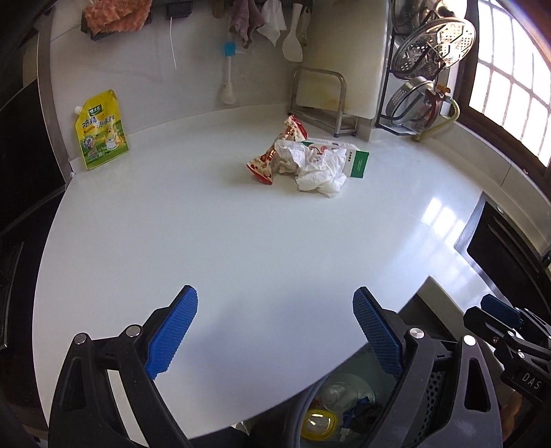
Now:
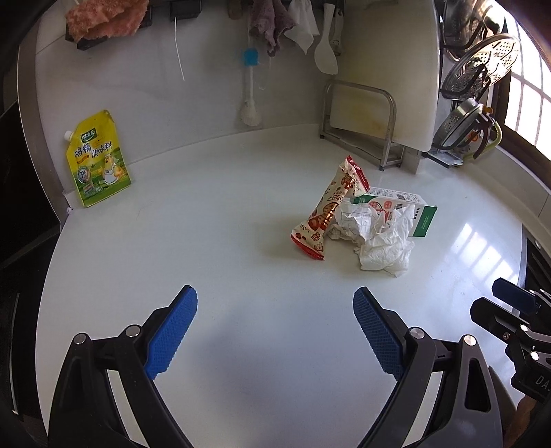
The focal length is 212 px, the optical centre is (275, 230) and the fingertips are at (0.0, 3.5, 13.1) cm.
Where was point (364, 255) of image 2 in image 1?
[299, 177]
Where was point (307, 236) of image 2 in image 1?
[258, 165]
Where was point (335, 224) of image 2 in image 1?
[280, 160]
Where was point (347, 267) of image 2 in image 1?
[290, 189]
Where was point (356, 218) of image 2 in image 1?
[290, 150]
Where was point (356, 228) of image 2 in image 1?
[291, 157]
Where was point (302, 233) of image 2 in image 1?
[255, 164]
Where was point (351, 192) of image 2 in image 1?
[292, 138]
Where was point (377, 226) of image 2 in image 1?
[309, 158]
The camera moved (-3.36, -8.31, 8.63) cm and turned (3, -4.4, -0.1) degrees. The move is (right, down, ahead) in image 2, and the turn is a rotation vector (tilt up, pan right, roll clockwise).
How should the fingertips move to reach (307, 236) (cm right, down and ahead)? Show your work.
Match in image 1: (258, 165)
Lens distortion: small
Without the rotation = (258, 165) rotated by (-3, 4.4, 0.1) degrees = (275, 177)
Shift in y = 177 - 236 = -59 px
Pixels from centre = 177 - 230 = -53 px
Depth = (focal length * move down - pixels from centre * move ahead) / shift = (212 * (-8.31) - (-53) * 8.63) / (-59) = (-1761.72 - (-457.39)) / (-59) = -1304.33 / (-59) = 22.1 cm
Right of the camera = (x - centre x) * depth / focal length = (307 - 275) * 22.1 / 212 = 3.3 cm
Down from the camera = (y - centre y) * depth / focal length = (236 - 230) * 22.1 / 212 = 0.6 cm
Offset = (right, down, depth) - fingertips = (3.3, 0.6, 22.1) - (0.0, 3.5, 13.1) = (3.3, -2.9, 9.0) cm
Is that point where the fingertips would close? no
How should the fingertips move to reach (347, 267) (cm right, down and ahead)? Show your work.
Match in image 1: (290, 189)
Lens distortion: small
Without the rotation = (290, 189) rotated by (-3, 4.4, 0.1) degrees = (306, 200)
Shift in y = 200 - 267 = -67 px
Pixels from centre = 200 - 230 = -30 px
Depth = (focal length * move down - pixels from centre * move ahead) / shift = (212 * (-8.31) - (-30) * 8.63) / (-67) = (-1761.72 - (-258.9)) / (-67) = -1502.82 / (-67) = 22.4 cm
Right of the camera: about 8.1 cm
Down from the camera: about 4.1 cm
Offset = (right, down, depth) - fingertips = (8.1, 4.1, 22.4) - (0.0, 3.5, 13.1) = (8.1, 0.6, 9.3) cm
Is that point where the fingertips would close? no
